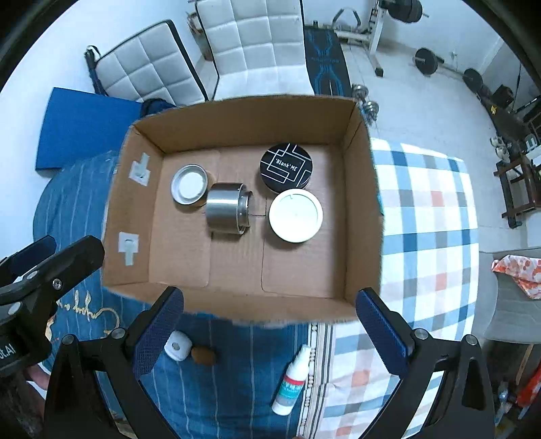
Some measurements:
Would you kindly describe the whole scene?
An open cardboard box holding several round containers sits on a surface covered with blue and checked fabric, with a few small items in front of it. Dark gripper parts frame the near side of the view. White quilted chairs and weightlifting equipment can be seen in the background.
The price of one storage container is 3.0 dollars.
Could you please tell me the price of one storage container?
One storage container costs 3.0 dollars.
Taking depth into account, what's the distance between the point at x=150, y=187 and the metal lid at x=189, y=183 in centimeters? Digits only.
8.2
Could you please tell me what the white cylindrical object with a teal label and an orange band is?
A glue stick or small tube-shaped bottle
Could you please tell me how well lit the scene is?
Brightly and clearly lit
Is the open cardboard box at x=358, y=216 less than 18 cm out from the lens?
no
